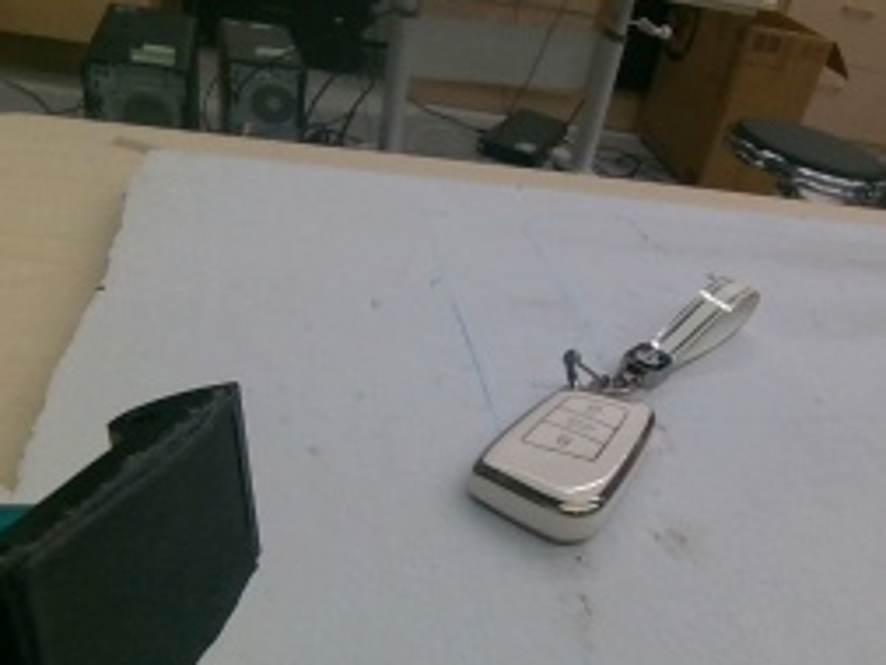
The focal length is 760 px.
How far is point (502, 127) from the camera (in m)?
2.416
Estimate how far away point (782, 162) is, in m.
1.362
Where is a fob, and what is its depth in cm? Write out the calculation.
Location: (551, 470)
Edge pixels: (509, 428), (622, 484)
Size in the image = √((622 − 509)² + (484 − 428)²) = 126 px
True size ≈ 3.9 cm
Depth = focal length × true size / size in the image = 760 × 3.9 / 126 = 23.5 cm
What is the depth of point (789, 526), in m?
0.249
